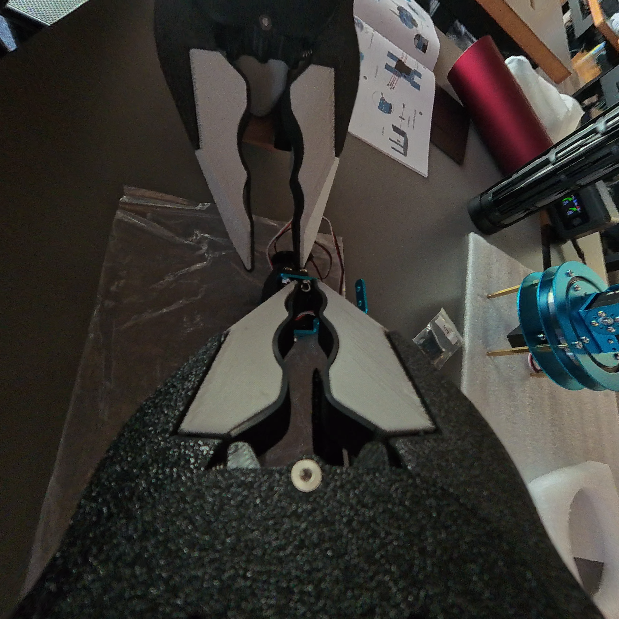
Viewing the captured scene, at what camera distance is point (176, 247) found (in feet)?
0.612

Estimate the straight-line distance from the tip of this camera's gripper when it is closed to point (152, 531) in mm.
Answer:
123

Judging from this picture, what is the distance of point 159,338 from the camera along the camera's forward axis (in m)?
0.168

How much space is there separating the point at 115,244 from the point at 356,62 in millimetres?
178

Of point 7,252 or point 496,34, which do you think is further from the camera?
point 496,34

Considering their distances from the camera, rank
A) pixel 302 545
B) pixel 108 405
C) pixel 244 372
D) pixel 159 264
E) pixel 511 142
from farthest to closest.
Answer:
pixel 511 142
pixel 159 264
pixel 108 405
pixel 244 372
pixel 302 545

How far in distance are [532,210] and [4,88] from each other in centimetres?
48.7

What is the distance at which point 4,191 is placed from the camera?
0.511 ft

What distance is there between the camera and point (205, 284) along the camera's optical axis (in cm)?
18.8

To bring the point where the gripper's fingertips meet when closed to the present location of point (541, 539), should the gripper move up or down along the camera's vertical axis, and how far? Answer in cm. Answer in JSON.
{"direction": "down", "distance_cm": 5.6}

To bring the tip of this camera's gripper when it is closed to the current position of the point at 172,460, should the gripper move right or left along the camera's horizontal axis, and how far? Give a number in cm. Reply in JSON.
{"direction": "left", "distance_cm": 3.0}

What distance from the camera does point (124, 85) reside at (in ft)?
0.668

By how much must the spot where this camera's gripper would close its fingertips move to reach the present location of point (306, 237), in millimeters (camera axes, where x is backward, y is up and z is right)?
(0, 27, -1)

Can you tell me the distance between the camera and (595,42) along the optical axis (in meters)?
1.711

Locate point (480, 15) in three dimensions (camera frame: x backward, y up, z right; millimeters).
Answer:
(-697, 789, 459)

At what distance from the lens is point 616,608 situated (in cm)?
23.4

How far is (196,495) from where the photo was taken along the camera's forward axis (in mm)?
49

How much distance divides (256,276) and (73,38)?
8.92 inches

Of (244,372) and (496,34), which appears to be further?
(496,34)

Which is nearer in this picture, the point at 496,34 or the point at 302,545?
the point at 302,545

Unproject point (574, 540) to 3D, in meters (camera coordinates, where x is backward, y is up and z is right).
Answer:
(-0.256, -0.227, 0.262)

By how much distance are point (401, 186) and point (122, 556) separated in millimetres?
350

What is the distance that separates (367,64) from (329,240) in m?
0.275

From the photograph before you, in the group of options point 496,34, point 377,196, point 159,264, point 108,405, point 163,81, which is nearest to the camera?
point 108,405

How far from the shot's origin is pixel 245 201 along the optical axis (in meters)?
0.140

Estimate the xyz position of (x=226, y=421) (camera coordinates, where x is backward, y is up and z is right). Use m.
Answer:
(-0.066, -0.028, -0.021)

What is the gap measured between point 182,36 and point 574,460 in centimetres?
48.5
